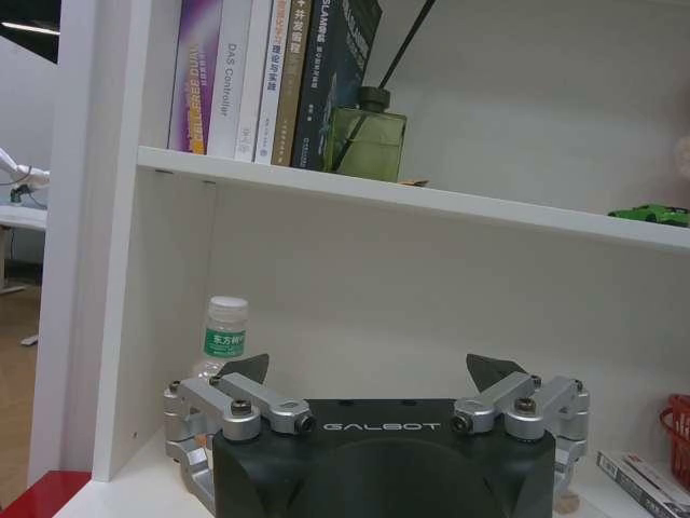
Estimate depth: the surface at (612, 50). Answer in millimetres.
about 526mm

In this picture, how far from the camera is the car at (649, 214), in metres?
about 0.383m

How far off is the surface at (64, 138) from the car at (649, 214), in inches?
about 29.0in

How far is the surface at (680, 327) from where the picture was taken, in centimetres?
about 55.8cm

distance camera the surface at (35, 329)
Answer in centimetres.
about 243.6cm

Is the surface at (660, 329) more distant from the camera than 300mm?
yes

